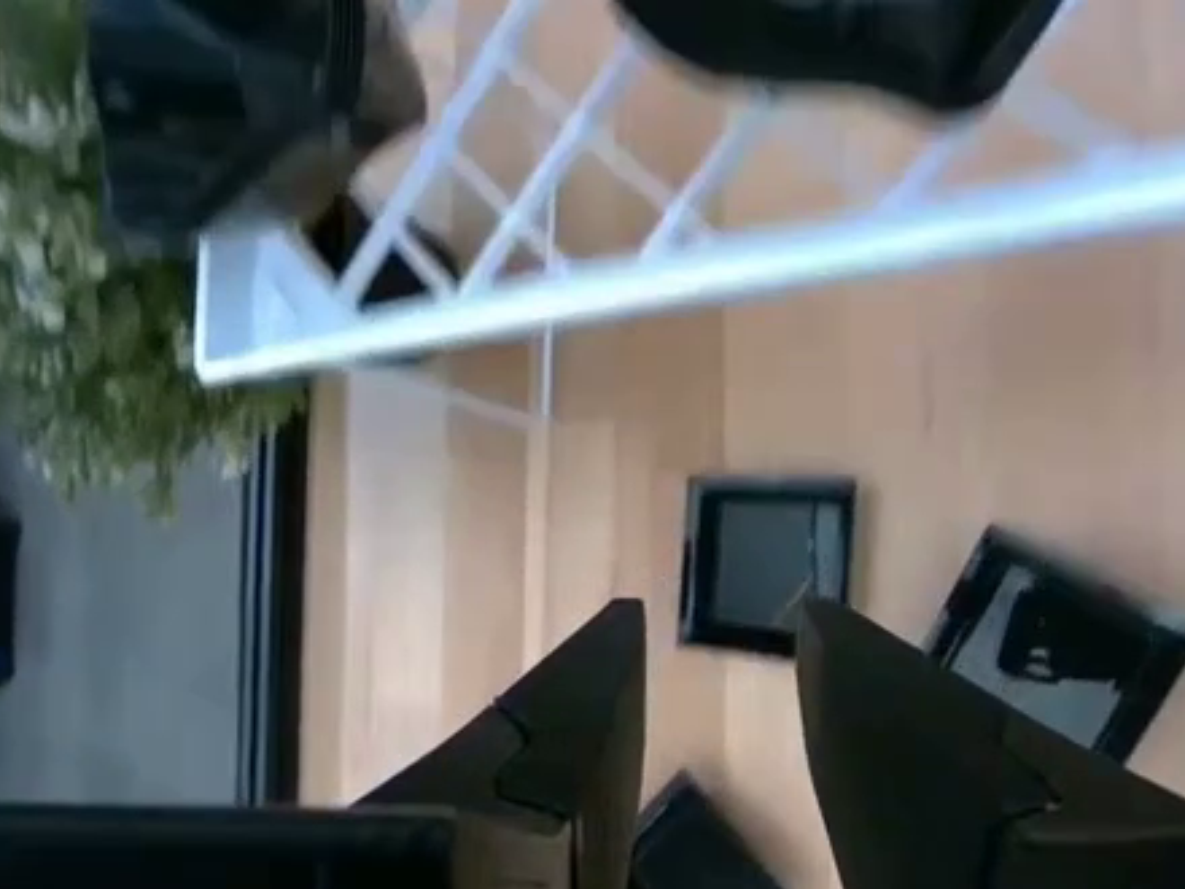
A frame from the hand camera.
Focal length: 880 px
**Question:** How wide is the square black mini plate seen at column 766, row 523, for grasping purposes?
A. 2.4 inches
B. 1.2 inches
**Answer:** A. 2.4 inches

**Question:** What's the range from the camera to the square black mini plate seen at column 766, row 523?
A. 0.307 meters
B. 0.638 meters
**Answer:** A. 0.307 meters

